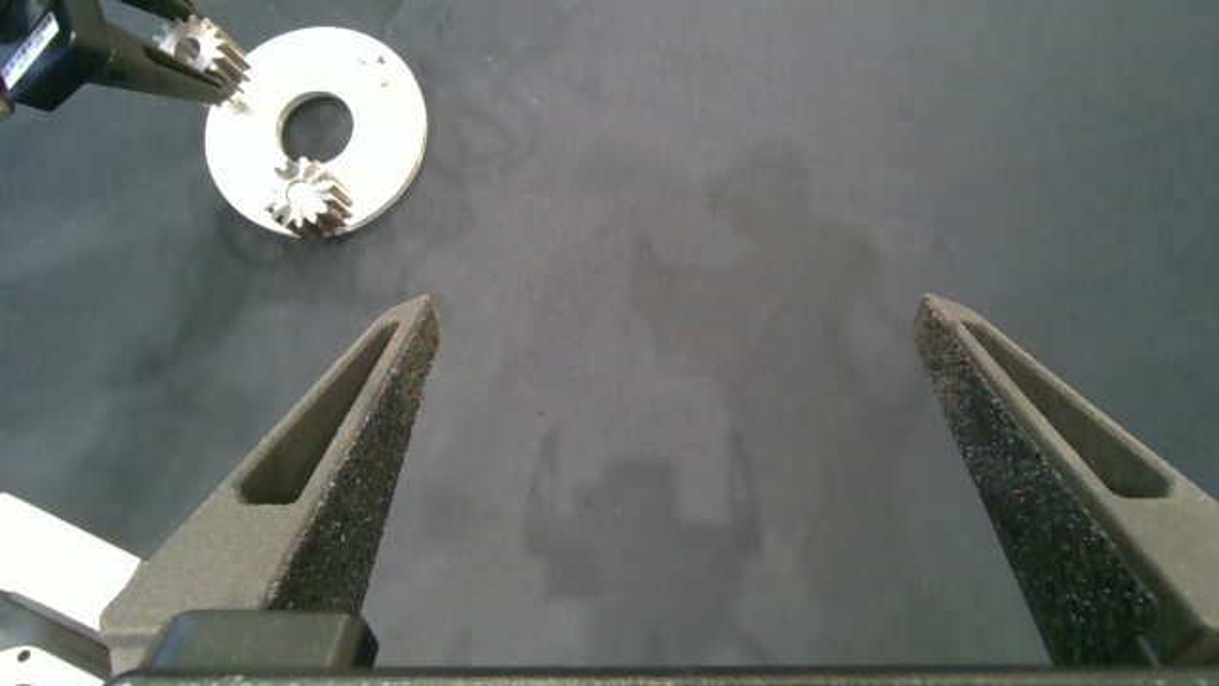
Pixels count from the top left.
- Does the small silvery planetary gear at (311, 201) come in wider than 3.3 centimetres? Reply YES or NO.
= YES.
- To place the white disc at the small silvery planetary gear, would a person move it down or up in the picture?
= down
- To be horizontally centred in the wrist-camera photo, does the small silvery planetary gear need to move right or left?
= right
